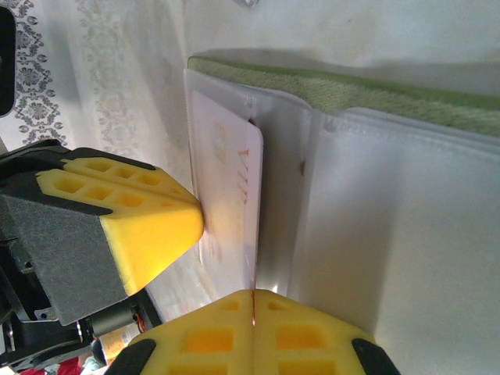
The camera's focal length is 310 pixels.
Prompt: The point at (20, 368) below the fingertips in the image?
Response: yes

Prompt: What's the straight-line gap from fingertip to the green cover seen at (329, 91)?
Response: around 65 mm

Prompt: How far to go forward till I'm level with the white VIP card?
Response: around 27 mm

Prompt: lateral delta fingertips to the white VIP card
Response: left 8 mm

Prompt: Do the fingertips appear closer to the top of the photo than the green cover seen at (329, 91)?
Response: no

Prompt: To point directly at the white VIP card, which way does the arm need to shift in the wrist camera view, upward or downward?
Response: up

